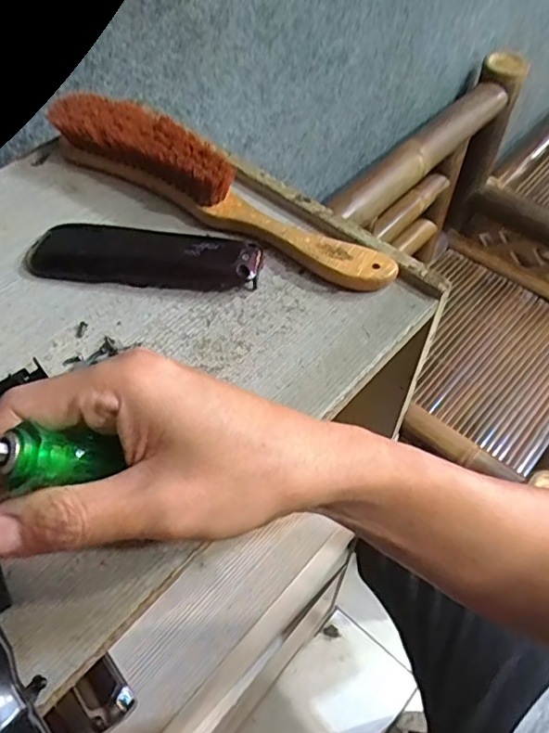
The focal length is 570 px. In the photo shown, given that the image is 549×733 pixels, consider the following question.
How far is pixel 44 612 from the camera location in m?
0.247

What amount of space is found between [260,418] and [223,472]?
1.06 inches

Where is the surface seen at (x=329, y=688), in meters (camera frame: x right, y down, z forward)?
(0.099, 0.579, 1.023)

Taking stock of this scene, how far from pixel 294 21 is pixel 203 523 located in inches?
22.45

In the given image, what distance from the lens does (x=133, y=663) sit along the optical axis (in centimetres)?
47.7

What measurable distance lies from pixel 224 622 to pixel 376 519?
0.975ft

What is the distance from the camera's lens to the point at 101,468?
22.0 cm

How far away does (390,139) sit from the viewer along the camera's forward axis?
895 millimetres

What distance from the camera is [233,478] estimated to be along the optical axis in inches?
8.47

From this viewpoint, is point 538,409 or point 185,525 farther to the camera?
point 538,409

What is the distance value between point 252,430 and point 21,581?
0.129 metres

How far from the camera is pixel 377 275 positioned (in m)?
0.335

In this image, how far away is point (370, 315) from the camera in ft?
1.100

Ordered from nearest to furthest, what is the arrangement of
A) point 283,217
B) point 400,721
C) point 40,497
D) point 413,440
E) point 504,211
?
1. point 40,497
2. point 283,217
3. point 413,440
4. point 400,721
5. point 504,211

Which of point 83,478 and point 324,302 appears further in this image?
point 324,302

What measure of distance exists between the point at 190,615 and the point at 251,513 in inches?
12.98

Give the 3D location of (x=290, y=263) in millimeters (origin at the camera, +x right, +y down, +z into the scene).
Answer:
(10, -66, 361)

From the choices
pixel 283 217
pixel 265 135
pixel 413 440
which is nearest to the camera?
pixel 283 217

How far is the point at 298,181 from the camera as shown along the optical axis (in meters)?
0.771

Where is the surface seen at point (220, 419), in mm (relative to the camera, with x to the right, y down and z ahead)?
(-21, 20, 218)

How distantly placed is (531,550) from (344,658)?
34.69 inches

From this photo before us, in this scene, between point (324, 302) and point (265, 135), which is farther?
point (265, 135)

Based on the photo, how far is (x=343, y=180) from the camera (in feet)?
2.809
